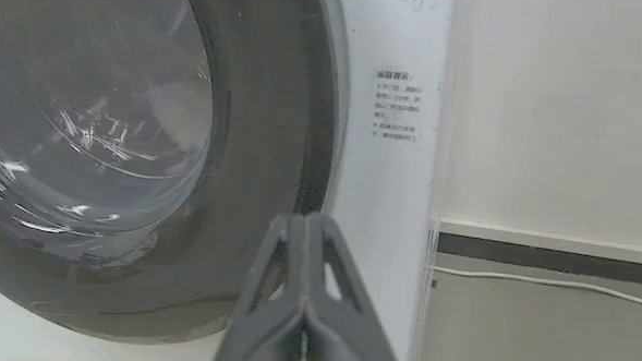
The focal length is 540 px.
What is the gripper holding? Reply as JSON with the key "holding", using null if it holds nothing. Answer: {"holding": null}
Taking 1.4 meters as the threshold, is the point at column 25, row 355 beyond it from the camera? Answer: nope
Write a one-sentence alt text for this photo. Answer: A robot gripper points toward the front of a white washing machine with a round, dark-rimmed door, beside a pale wall.
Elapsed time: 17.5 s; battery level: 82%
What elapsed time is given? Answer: The elapsed time given is 17.5 s.
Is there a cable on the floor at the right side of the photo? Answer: Yes, a pale cable runs along the floor on the right.
